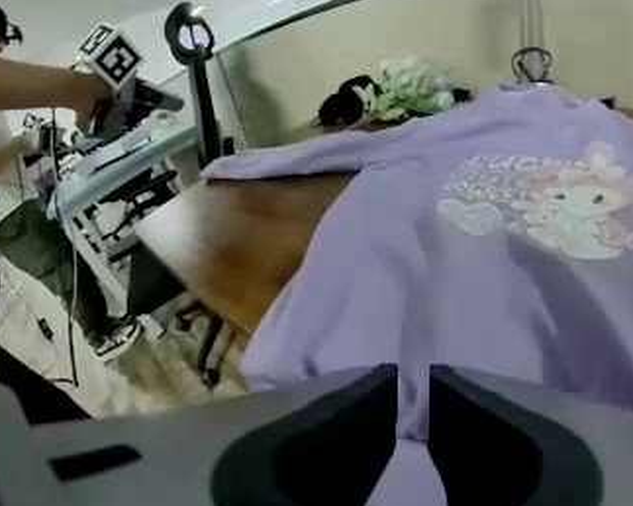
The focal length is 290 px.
How far is the point at (584, 236) from where the picture was taken? I need it in millimetres. Answer in JSON.
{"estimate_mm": 159}
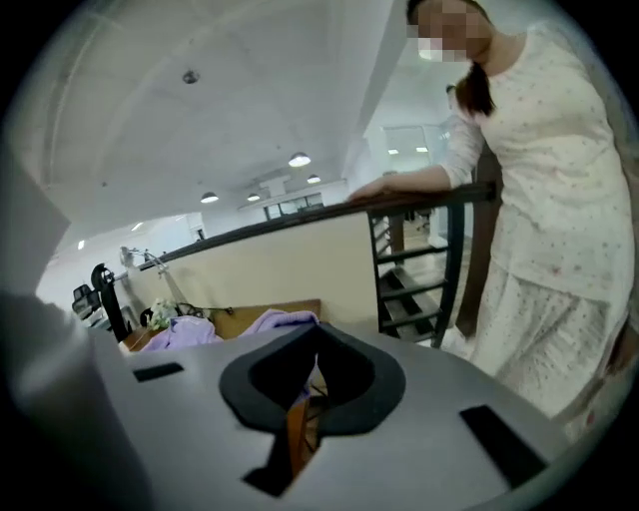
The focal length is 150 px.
How far is the point at (279, 122) from where the picture was taken? I need it in millimetres. Answer in JSON.
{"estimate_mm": 2804}
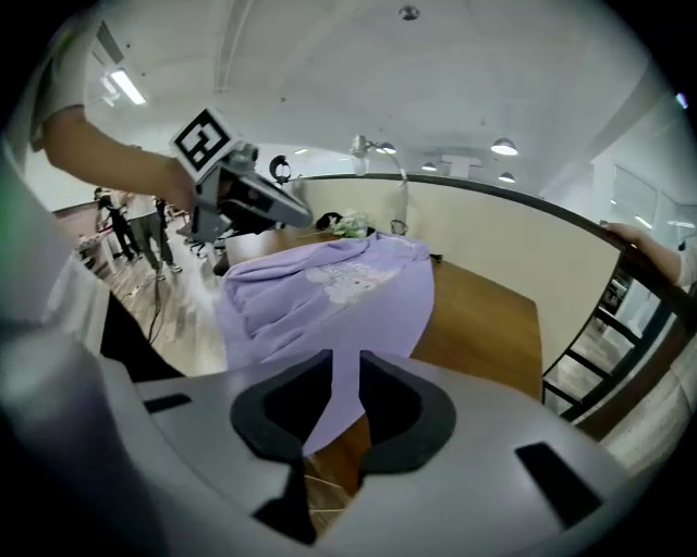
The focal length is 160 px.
How far is the point at (459, 333) from where the picture was taken? I need it in millimetres. Answer in JSON.
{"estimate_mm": 245}
